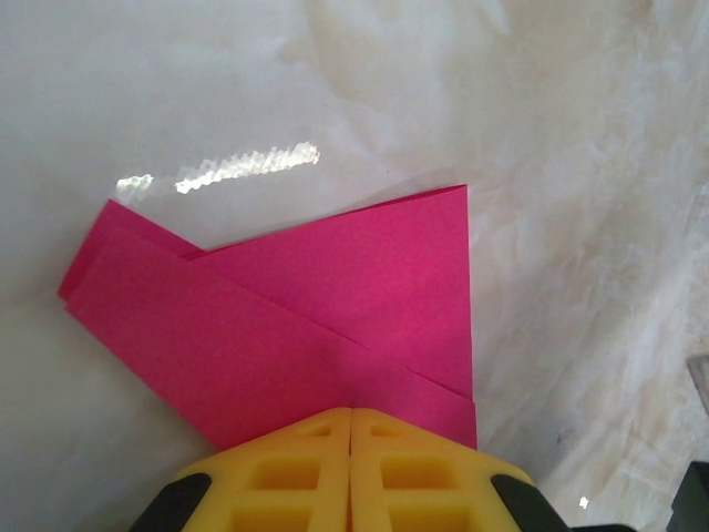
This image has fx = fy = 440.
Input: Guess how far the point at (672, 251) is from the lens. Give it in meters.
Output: roughly 0.203 meters
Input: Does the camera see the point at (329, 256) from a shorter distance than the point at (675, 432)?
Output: yep
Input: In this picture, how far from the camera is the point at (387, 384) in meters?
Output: roughly 0.097 meters
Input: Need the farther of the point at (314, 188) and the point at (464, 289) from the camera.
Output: the point at (464, 289)
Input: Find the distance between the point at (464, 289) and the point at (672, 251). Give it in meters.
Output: roughly 0.157 meters
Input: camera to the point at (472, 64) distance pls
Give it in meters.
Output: roughly 0.099 meters
